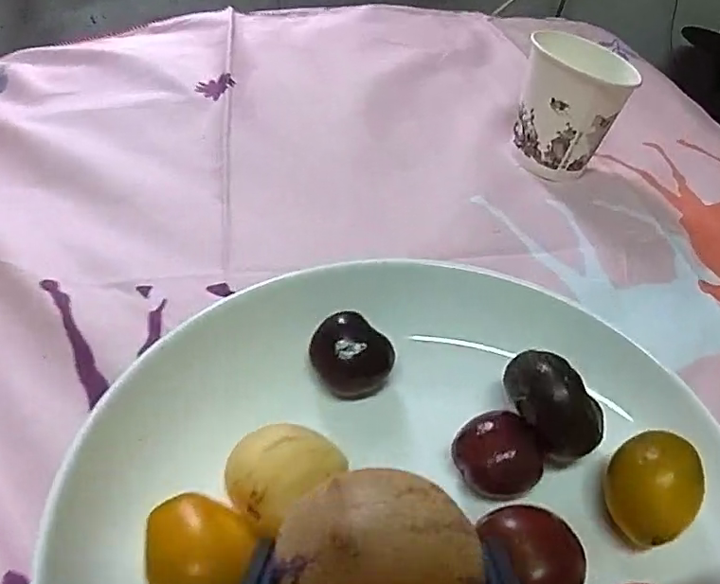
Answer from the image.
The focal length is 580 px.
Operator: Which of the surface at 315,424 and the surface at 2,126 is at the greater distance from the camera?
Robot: The surface at 2,126
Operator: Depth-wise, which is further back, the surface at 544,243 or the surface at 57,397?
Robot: The surface at 544,243
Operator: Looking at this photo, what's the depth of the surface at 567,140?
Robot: 336 mm
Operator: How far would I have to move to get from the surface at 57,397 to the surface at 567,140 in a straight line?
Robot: 310 mm
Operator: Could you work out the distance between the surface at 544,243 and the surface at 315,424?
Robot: 172 mm
